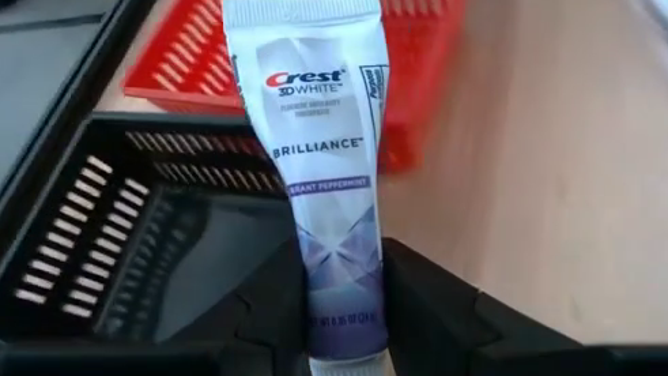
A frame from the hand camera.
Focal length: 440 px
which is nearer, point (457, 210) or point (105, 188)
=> point (457, 210)
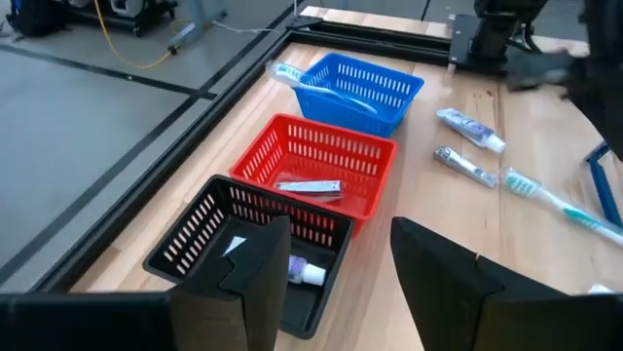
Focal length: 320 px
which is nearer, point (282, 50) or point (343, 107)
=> point (343, 107)
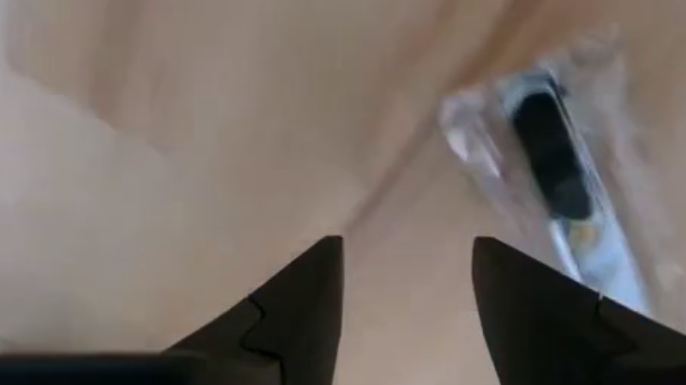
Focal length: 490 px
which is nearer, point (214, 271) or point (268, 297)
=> point (268, 297)
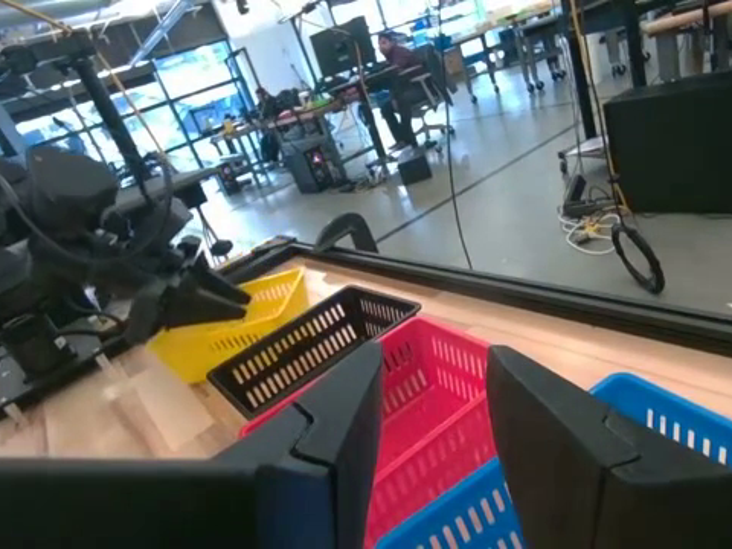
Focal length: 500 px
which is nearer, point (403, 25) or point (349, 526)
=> point (349, 526)
